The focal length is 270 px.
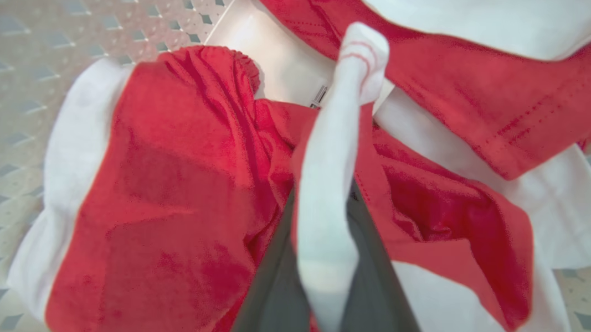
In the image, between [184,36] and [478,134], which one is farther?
[184,36]

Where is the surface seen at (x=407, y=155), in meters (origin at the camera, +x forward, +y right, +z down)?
(0.123, 0.052, -0.005)

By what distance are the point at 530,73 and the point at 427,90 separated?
0.04 meters

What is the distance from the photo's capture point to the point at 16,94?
85 mm

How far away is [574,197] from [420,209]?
0.193 ft

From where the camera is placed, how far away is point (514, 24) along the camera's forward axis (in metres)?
0.10

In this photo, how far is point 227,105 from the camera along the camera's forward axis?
4.99 inches

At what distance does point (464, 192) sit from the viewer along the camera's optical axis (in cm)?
11.1

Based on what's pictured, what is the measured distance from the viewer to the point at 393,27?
0.12 m

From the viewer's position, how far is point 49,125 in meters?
0.10

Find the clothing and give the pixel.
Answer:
(184, 204)

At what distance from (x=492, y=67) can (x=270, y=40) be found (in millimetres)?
127

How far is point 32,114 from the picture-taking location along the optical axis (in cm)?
9.4

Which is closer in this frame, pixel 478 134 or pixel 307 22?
pixel 478 134

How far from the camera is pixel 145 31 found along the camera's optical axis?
0.12 metres

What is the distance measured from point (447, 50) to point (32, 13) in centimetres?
14.4

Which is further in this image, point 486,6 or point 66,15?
point 486,6

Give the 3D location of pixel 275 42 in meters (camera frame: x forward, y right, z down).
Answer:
(0.172, -0.013, -0.080)
